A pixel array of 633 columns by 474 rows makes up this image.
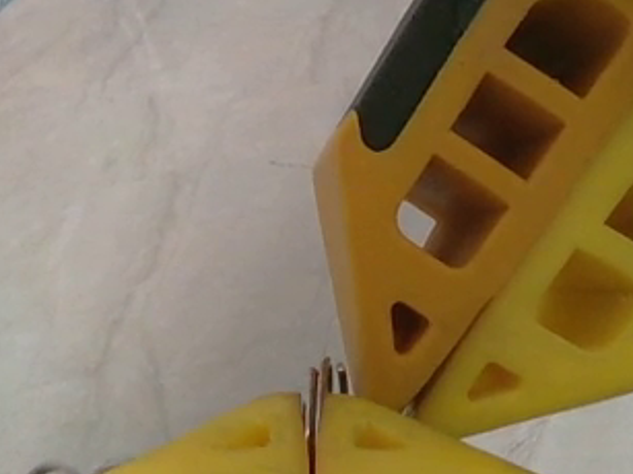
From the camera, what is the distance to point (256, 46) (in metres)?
0.618

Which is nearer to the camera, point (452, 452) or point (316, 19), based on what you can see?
point (452, 452)

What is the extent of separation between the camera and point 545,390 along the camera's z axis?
9.7cm

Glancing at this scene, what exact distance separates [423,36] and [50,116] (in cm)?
57.3

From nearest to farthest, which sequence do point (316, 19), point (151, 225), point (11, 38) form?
point (151, 225) → point (316, 19) → point (11, 38)

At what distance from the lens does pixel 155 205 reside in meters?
0.514

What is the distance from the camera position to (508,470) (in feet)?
0.249

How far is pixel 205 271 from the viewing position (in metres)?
0.466

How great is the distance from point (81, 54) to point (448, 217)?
622 millimetres

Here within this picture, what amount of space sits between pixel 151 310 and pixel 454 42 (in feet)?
1.275

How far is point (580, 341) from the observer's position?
3.82 inches

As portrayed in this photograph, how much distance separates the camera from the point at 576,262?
0.311 feet

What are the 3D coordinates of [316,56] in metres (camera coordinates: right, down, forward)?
(0.000, -0.134, 0.588)

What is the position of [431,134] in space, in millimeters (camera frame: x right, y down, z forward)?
(13, -11, 89)

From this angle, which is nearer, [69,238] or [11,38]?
[69,238]

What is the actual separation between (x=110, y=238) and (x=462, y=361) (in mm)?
432

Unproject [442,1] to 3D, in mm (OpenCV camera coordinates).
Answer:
(14, -25, 85)

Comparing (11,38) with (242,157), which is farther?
(11,38)

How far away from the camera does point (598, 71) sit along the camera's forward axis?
0.087 meters

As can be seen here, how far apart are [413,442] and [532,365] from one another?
0.073 ft

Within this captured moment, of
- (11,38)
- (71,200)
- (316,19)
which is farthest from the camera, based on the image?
(11,38)

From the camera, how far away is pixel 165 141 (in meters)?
0.559

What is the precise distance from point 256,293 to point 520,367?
1.166ft
